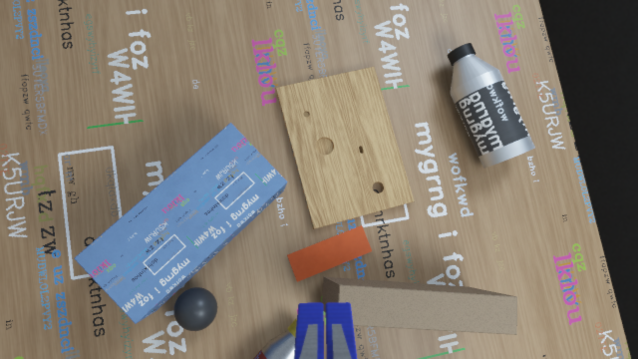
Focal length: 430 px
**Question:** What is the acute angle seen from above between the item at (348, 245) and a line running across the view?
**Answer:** 21°

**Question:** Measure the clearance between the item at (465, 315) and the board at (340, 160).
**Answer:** 54 mm

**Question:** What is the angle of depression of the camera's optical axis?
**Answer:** 79°

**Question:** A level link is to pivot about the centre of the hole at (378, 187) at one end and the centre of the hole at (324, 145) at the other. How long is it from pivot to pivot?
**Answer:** 77 mm

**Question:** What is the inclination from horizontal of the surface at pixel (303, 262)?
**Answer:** 0°

